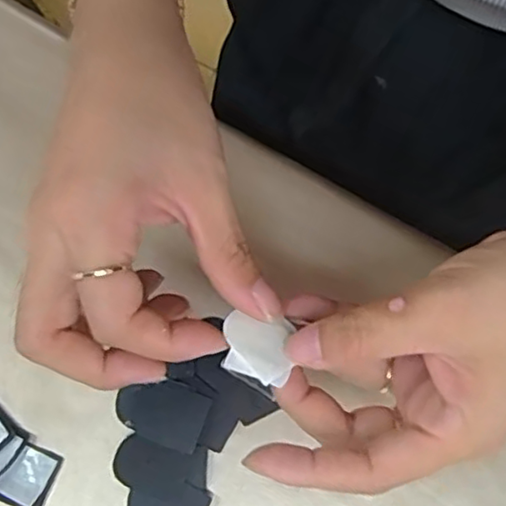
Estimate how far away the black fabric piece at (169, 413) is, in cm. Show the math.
Edges: (118, 393), (203, 429)
Physical span ≈ 4.3 cm
Span in the image = sqrt((203 - 118)^2 + (429 - 393)^2) = 92 px
Focal length ≈ 640 px
Depth = focal length * physical span / span in the image = 640 * 4.3 / 92 = 29.9 cm
